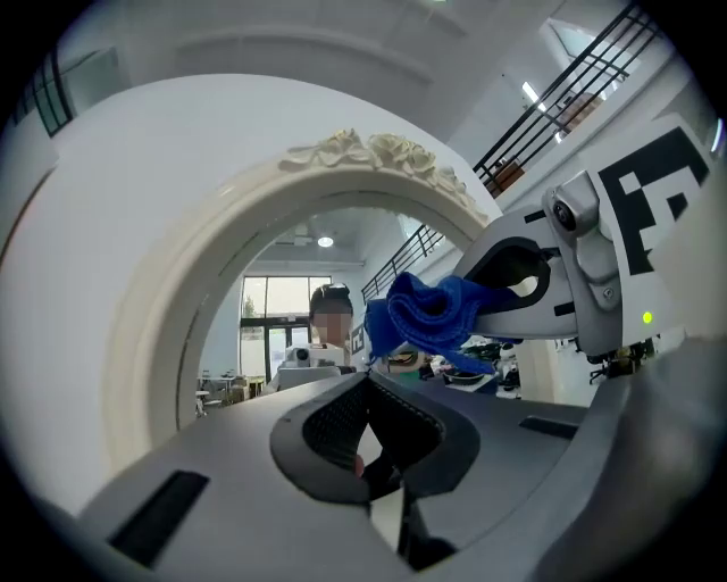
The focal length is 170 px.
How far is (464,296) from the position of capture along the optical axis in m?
0.112

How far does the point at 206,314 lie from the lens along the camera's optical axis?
10.3 cm

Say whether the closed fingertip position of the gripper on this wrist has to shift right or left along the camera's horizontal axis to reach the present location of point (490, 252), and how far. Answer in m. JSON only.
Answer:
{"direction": "right", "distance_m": 0.088}

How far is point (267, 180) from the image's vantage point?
118 mm

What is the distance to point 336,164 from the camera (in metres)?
0.152

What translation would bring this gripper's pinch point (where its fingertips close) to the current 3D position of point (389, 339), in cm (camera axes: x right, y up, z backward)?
(1.0, 1.7, -1.2)

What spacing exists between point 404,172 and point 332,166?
9.9cm

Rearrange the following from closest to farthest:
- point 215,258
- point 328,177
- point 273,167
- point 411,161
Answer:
point 215,258
point 273,167
point 328,177
point 411,161

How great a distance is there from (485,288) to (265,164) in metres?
0.219

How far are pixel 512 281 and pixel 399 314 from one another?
0.110 metres

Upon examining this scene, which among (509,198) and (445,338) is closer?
(445,338)

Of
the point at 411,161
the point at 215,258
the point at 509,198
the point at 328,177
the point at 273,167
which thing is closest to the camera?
the point at 215,258

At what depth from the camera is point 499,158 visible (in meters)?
1.867

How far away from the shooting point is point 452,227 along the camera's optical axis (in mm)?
252

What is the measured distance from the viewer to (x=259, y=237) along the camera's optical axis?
0.134 metres

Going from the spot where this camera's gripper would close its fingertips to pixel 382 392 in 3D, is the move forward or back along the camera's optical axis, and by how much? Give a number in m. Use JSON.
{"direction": "back", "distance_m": 0.024}

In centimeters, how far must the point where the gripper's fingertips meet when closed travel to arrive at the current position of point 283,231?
15.4

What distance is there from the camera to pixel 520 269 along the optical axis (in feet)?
0.370

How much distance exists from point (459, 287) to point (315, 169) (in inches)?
6.40

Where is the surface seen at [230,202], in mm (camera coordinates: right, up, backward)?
(-100, 64, -100)

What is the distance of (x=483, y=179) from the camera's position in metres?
2.173

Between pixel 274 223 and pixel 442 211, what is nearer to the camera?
pixel 274 223

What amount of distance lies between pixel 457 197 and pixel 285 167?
230 millimetres

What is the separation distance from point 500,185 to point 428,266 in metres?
1.874

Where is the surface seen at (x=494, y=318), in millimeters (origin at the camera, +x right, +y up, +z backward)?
(91, -21, -103)

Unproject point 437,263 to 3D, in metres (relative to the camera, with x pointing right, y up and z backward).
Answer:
(1.398, 0.505, -3.120)

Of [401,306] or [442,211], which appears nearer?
[401,306]
